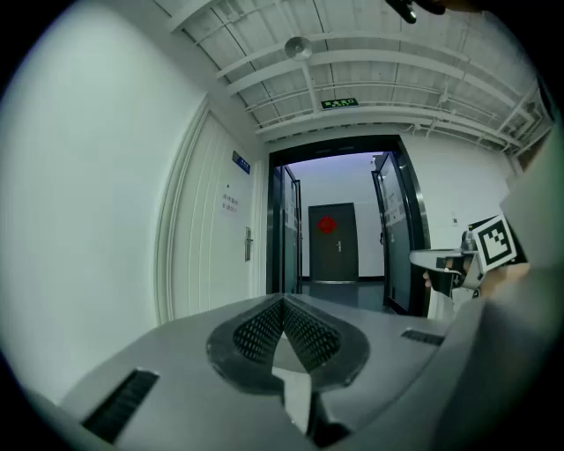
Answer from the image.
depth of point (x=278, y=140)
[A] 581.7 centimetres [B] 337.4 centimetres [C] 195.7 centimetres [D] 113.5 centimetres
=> C
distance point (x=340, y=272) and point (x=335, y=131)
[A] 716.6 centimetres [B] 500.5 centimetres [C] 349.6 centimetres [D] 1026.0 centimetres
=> C
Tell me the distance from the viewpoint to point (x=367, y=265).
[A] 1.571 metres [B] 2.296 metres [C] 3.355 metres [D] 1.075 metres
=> C
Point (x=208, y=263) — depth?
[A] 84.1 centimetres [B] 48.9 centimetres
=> A
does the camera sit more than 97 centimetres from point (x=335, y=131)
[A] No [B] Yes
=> B
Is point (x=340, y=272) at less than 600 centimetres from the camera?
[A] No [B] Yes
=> B
